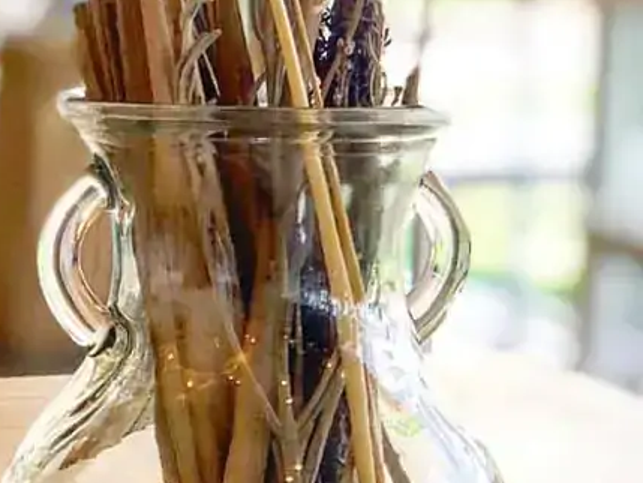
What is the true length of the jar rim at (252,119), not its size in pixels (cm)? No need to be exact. About 9 centimetres.
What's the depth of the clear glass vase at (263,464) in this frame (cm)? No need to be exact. About 61 centimetres.
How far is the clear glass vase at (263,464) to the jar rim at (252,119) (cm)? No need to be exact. About 8 centimetres.
